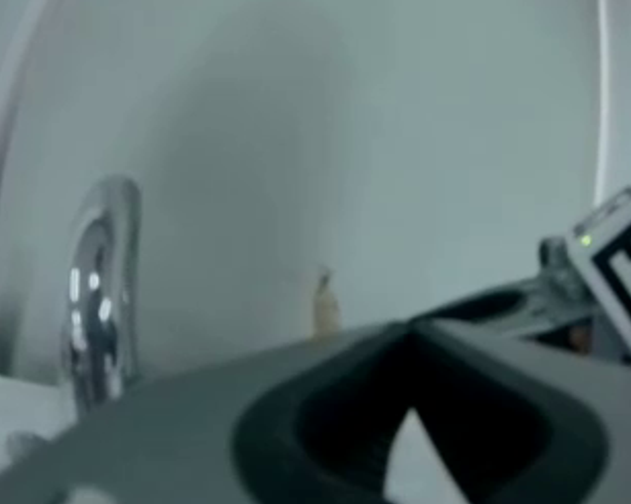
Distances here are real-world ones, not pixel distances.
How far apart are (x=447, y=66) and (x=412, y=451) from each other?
0.844 m

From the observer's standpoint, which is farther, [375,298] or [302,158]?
[375,298]

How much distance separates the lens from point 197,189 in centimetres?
41.3

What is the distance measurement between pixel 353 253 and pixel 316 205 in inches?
3.95

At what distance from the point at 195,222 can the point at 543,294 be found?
403mm

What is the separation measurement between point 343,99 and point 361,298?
13.00 inches

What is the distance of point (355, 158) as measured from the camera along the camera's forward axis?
1.563 feet

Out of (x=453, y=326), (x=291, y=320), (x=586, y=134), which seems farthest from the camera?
(x=586, y=134)

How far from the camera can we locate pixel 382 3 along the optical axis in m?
0.423

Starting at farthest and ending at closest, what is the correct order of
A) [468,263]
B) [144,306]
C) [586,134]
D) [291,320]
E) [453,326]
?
[586,134] > [468,263] > [291,320] > [144,306] > [453,326]

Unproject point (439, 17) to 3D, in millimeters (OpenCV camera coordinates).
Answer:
(229, -469, 465)

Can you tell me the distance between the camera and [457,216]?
22.79 inches

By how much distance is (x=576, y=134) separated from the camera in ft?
2.324

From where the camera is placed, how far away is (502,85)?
558 mm

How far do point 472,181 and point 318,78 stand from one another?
0.382 m

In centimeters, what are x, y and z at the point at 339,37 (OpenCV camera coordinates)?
(2.1, -33.8, 41.9)

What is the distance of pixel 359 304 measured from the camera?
0.532 metres

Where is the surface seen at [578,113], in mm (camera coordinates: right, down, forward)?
(857, -425, 699)

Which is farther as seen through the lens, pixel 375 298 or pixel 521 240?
pixel 521 240

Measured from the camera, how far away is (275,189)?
1.466 feet

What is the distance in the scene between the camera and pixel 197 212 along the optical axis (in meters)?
0.421

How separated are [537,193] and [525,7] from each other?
551 mm
